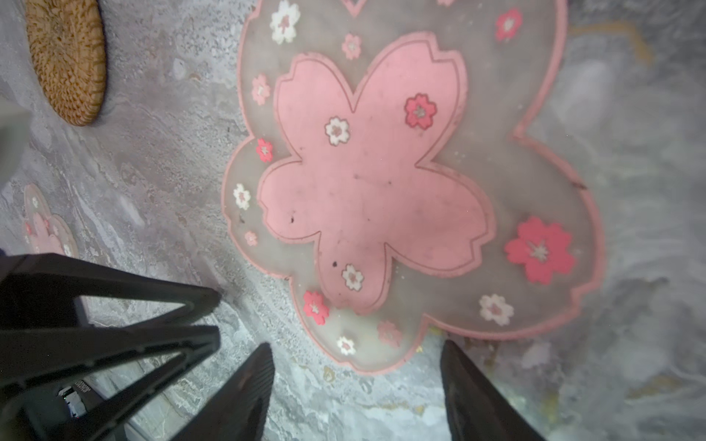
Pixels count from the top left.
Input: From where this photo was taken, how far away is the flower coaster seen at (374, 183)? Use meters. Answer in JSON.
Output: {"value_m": 0.097}
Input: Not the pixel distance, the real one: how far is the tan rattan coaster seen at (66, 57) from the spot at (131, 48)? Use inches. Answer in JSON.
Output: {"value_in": 2.9}
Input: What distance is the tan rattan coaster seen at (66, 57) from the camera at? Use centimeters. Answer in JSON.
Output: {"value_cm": 17.6}
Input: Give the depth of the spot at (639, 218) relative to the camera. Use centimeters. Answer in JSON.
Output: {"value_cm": 6.6}
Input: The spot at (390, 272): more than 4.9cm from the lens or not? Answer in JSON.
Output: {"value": true}
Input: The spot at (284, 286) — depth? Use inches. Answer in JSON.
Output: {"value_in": 5.1}
